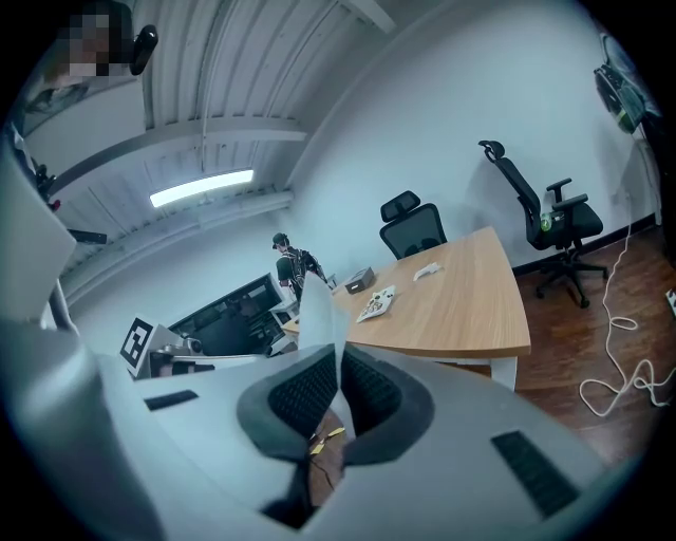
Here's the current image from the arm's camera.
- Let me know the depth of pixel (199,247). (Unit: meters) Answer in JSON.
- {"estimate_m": 2.28}
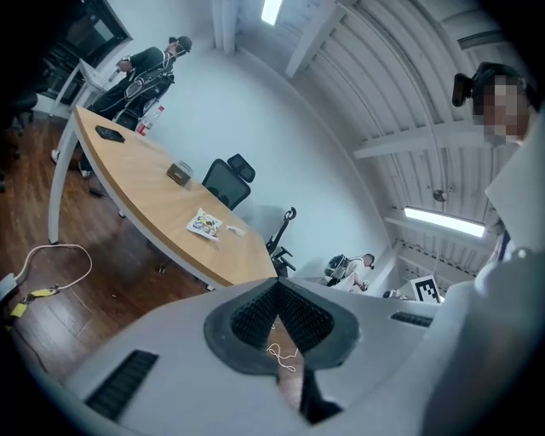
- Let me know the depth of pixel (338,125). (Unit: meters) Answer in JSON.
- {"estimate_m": 1.72}
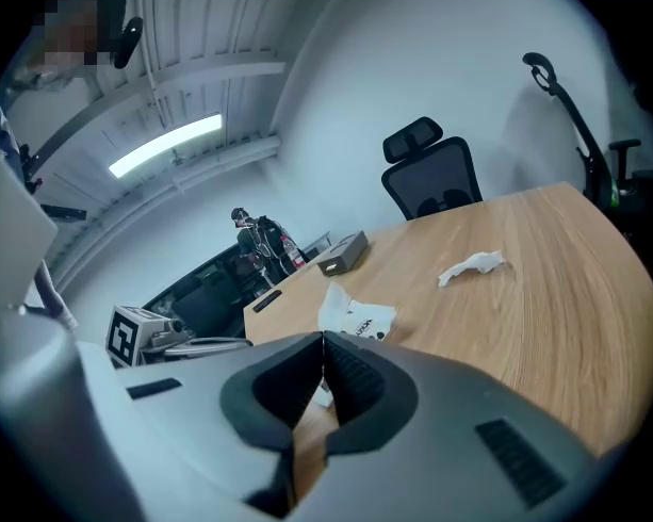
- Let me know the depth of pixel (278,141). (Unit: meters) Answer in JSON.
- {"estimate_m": 2.09}
